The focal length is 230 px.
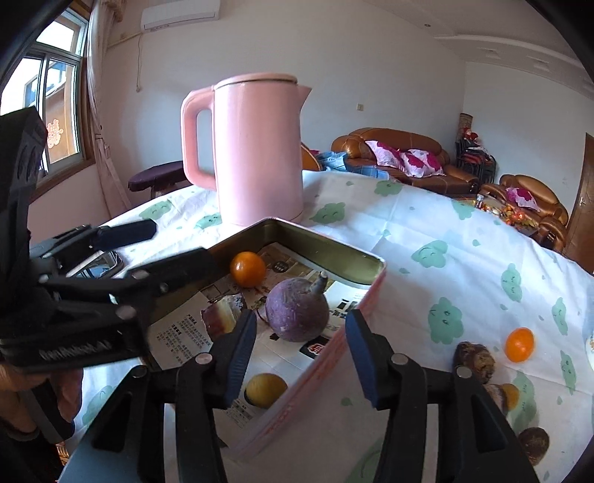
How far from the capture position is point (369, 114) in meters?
2.44

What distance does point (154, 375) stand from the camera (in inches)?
2.64

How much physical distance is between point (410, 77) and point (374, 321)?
3.71 metres

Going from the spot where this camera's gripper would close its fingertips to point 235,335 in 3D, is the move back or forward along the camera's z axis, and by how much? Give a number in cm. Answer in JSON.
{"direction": "back", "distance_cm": 3.3}

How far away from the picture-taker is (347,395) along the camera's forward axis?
0.464ft

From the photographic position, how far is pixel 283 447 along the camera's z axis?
0.11 metres

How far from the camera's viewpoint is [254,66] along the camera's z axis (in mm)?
1702

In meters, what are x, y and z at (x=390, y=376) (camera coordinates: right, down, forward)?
(0.032, 0.043, 0.069)

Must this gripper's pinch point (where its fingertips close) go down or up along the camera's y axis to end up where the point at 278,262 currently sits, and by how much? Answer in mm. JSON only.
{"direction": "up", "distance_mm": 29}

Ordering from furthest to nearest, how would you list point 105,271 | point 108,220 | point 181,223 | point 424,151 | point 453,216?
1. point 424,151
2. point 108,220
3. point 181,223
4. point 453,216
5. point 105,271

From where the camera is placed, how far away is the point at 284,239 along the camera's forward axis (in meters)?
0.28

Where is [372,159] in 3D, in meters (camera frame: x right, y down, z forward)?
(0.779, -1.023, 2.192)

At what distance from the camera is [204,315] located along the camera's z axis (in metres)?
0.16

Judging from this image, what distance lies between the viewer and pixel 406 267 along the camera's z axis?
0.883 ft

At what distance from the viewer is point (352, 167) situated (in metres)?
1.42

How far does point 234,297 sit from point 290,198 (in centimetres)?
20.2

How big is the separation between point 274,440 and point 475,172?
4121 millimetres

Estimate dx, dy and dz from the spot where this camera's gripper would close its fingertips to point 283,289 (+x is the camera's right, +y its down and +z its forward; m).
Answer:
(-0.013, -0.011, 0.037)

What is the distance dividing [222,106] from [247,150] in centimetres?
7.6

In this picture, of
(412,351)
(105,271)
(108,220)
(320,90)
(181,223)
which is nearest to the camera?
(412,351)

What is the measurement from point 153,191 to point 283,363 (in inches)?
78.62

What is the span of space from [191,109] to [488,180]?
4.30 meters

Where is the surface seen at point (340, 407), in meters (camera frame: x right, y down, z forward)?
(0.029, 0.107, 0.134)

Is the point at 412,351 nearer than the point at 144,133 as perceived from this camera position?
Yes

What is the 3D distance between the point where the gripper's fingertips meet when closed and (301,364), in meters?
0.06

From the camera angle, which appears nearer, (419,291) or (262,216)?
(419,291)

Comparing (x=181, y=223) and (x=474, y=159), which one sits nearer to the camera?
(x=181, y=223)
